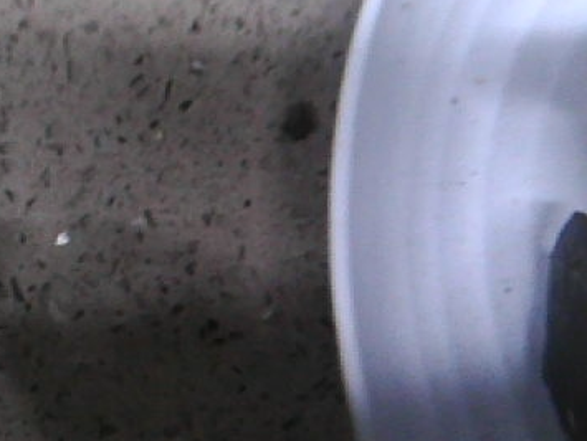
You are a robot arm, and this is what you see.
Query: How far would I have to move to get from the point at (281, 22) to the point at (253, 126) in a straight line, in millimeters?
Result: 20 mm
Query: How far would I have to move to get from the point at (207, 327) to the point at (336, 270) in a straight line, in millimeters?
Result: 37 mm
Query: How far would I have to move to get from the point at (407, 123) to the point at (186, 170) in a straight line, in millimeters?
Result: 39 mm
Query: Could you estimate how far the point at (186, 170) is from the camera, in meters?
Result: 0.140 m
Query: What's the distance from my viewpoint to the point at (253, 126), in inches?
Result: 5.6 in
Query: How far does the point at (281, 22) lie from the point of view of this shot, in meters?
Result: 0.144 m
